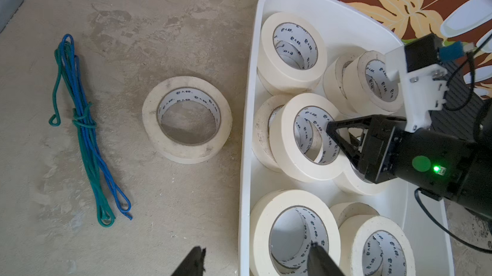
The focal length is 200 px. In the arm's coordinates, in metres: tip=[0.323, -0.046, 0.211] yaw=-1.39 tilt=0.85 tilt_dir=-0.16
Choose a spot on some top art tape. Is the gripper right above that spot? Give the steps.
Top art tape: pixel (282, 143)
Spot straight below the gripper: (208, 230)
Offset right in the image ≈ 0.074 m
Offset up in the image ≈ 0.099 m
Image right, in the arm's axes = (cos(yaw), sin(yaw)) = (cos(-1.39), sin(-1.39)) = (0.180, -0.984)
Image up, in the arm's axes = (-sin(yaw), cos(yaw)) = (0.984, 0.180)
Move = offset right × image right + offset up × image up = 0.074 × (0.180, -0.984) + 0.099 × (0.984, 0.180) = (0.111, -0.055) m
New position = tip + move = (0.323, -0.046) + (0.111, -0.055) = (0.434, -0.101) m
Length of the move = √(0.111² + (-0.055)²) = 0.124 m
Lined up (within 0.02 m)? 0.124 ≥ 0.02, so no
